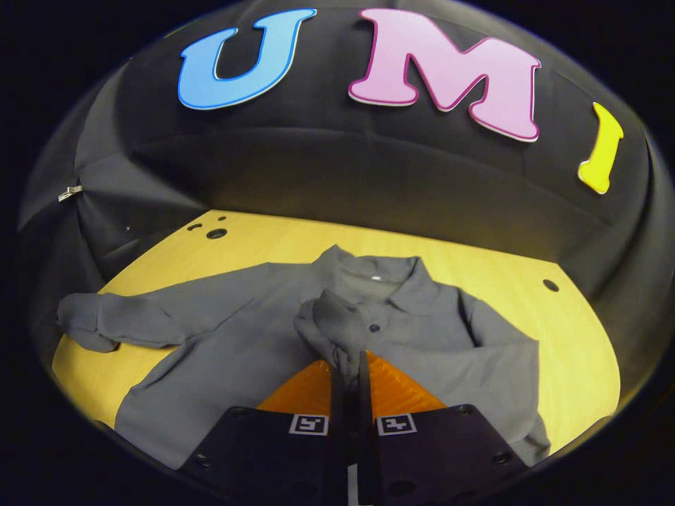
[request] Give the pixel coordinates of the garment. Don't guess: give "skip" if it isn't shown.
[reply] column 245, row 337
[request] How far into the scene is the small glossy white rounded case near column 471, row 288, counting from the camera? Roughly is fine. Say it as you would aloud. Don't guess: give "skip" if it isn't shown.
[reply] skip
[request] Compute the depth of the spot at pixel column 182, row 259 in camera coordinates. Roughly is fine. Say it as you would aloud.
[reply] Forty-one centimetres
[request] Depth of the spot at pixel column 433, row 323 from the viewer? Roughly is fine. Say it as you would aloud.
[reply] Twenty-eight centimetres
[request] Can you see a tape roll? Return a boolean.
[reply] False
